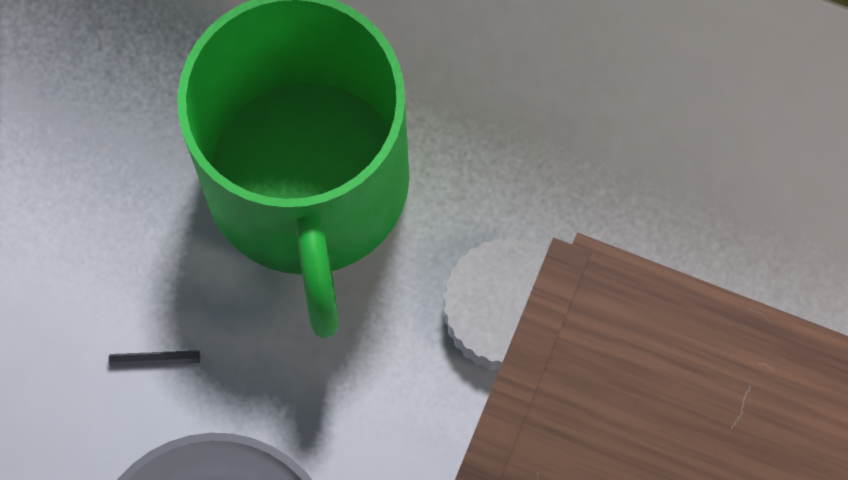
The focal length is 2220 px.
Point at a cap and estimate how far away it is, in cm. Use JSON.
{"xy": [490, 297], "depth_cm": 84.1}
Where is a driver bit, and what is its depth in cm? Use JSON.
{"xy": [154, 358], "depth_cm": 84.8}
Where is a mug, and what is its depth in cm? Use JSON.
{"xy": [298, 137], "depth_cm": 87.2}
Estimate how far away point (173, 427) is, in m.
0.84
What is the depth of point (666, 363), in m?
0.54
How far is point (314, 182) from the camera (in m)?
0.87
